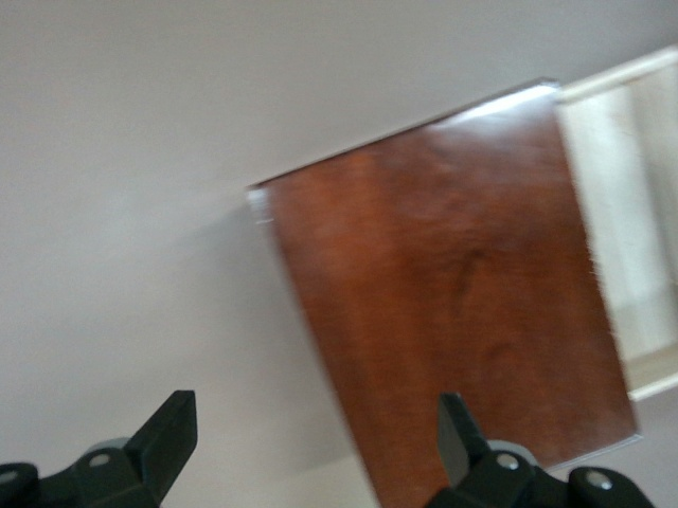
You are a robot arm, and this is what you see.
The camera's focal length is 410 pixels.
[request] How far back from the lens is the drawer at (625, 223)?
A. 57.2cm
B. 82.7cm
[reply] A.
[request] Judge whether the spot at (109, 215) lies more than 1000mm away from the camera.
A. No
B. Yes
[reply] A.
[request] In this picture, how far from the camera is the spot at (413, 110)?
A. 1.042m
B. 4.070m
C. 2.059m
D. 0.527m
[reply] D.
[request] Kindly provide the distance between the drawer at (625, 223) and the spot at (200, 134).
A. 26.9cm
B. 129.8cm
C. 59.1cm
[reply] C.
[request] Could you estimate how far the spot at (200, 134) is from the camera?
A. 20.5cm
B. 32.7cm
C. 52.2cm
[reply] C.
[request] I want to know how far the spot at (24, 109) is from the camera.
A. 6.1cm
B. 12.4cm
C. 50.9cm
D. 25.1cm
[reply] C.
